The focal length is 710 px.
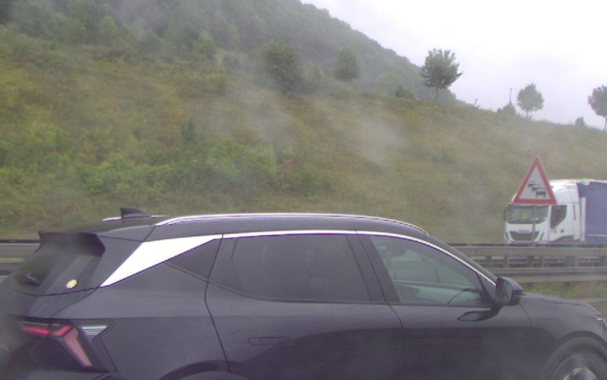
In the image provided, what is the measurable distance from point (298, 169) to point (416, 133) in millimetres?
25299

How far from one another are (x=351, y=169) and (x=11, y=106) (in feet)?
78.4

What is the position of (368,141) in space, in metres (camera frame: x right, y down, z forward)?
(5.17, -3.76, 59.75)

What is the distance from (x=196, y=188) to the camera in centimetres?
3952

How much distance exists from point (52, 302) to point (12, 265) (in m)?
0.23

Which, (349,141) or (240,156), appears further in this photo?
(349,141)

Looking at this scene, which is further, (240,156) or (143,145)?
(240,156)

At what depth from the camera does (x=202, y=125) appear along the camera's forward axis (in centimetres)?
4802

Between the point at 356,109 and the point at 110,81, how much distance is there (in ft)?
80.6

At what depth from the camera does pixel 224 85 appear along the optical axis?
62.0m

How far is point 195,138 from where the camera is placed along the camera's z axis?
4555 centimetres

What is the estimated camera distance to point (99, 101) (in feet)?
161

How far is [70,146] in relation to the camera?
40.5 m

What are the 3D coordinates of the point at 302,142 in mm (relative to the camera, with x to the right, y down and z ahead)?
(-222, -3457, 55261)

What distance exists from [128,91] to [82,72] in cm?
407

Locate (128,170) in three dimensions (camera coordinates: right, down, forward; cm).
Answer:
(-951, -106, 3792)

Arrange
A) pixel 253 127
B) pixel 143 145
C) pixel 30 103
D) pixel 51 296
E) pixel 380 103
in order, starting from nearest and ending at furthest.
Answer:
pixel 51 296 < pixel 143 145 < pixel 30 103 < pixel 253 127 < pixel 380 103

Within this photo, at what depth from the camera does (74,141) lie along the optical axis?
4134 centimetres

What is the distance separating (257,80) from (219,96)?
350 inches

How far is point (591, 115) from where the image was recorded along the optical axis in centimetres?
1581

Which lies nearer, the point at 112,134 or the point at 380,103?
the point at 112,134

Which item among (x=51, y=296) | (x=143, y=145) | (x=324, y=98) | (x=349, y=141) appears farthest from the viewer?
(x=324, y=98)

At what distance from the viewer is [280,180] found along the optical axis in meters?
44.9
